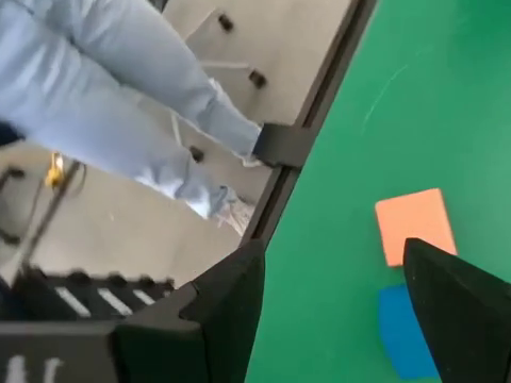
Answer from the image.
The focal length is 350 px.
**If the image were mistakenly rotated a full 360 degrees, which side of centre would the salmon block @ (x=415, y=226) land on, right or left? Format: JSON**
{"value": "right"}

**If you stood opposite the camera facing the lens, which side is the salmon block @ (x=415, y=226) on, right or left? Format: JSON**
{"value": "left"}

